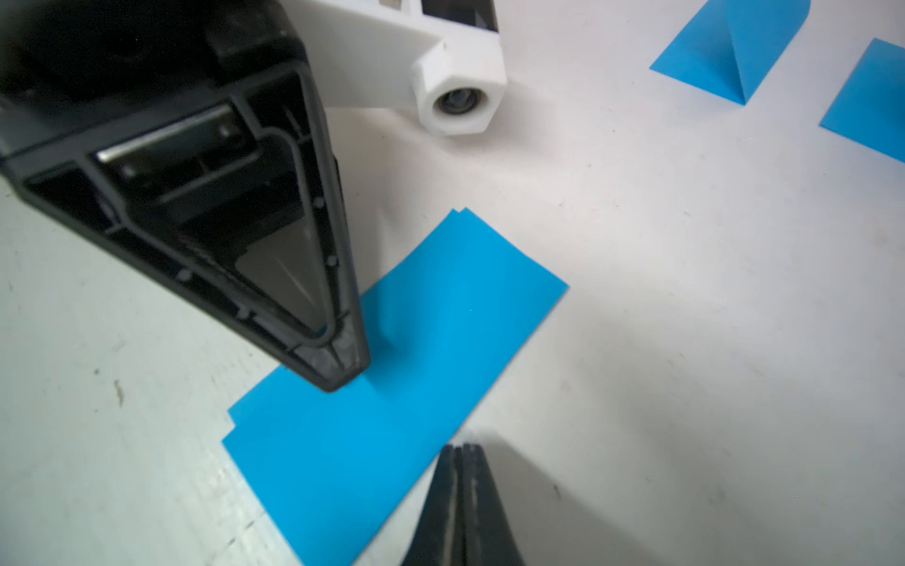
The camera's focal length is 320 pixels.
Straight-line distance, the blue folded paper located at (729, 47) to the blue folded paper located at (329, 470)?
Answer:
about 317 millimeters
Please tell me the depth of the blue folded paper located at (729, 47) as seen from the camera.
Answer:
about 209 millimeters
